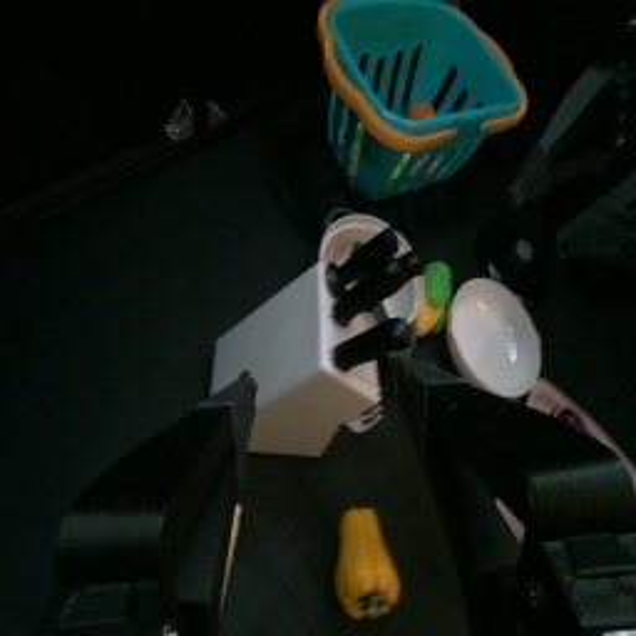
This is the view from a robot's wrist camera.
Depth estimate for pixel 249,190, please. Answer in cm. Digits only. 43.6
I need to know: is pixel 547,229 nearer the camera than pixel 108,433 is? no
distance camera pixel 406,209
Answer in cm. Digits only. 47.8
